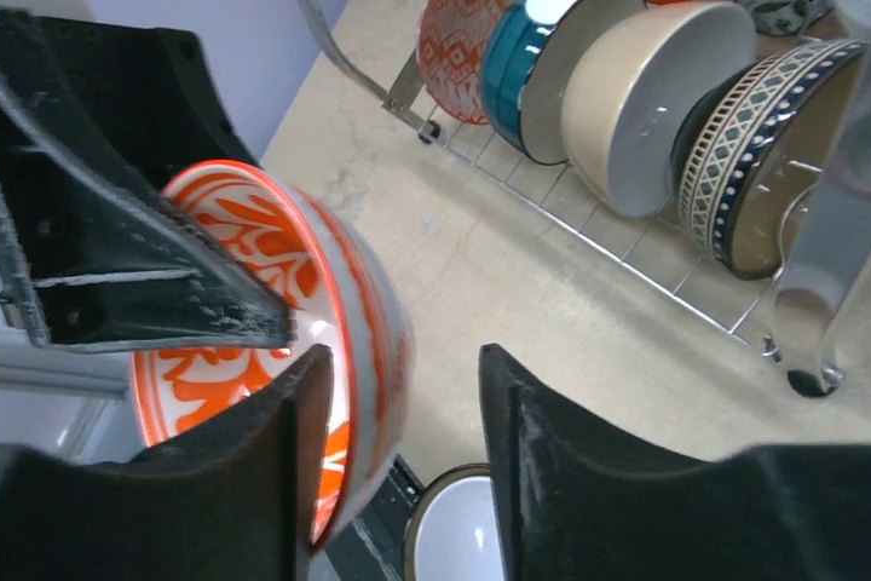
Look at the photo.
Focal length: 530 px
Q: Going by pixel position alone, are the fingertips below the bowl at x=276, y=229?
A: Yes.
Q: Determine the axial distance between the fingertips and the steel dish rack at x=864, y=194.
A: 24 mm.
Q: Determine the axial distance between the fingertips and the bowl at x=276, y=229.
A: 41 mm.
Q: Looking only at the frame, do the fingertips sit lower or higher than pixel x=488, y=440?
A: Higher.
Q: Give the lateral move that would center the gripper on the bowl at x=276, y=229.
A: Left: 42 mm.
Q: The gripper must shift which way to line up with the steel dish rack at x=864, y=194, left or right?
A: Right.
